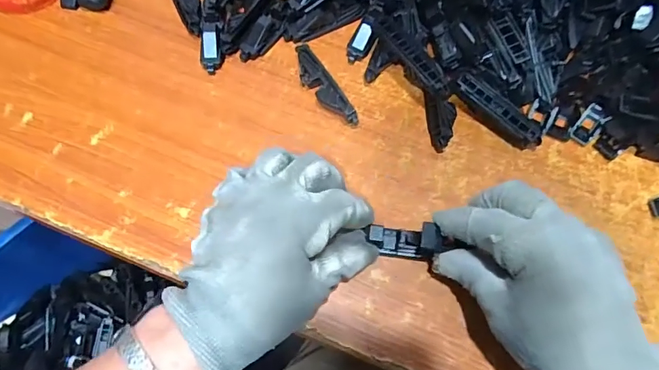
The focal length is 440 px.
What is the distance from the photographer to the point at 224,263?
0.239 m

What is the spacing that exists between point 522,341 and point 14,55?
0.424 meters

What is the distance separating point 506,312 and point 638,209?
17.3 cm

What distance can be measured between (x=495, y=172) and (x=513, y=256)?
0.116m

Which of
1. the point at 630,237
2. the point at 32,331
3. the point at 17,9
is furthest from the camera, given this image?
the point at 32,331

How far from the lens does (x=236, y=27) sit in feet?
1.174

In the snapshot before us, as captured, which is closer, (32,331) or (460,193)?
(460,193)

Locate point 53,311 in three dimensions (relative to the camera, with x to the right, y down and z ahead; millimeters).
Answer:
(-422, 194, 667)

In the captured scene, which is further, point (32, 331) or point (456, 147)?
point (32, 331)

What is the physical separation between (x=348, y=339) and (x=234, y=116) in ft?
0.616

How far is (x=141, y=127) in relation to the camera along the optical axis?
33.6 cm

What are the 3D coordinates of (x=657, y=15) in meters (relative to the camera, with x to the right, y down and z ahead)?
(0.259, -0.134, 0.344)

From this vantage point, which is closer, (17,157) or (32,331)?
(17,157)

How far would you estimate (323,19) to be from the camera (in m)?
0.373

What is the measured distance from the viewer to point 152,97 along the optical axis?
1.141ft

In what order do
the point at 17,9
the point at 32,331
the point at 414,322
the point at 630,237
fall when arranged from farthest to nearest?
the point at 32,331
the point at 17,9
the point at 630,237
the point at 414,322

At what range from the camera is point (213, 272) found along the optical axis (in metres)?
0.240

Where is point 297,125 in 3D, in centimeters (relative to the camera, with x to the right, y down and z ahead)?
(-2.5, -4.7, 34.3)

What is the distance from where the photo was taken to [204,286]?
23.8cm

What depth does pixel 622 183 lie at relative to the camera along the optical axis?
33.5 cm

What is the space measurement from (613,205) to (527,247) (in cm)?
15.2

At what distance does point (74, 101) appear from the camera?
343 mm

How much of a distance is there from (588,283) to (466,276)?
0.238ft
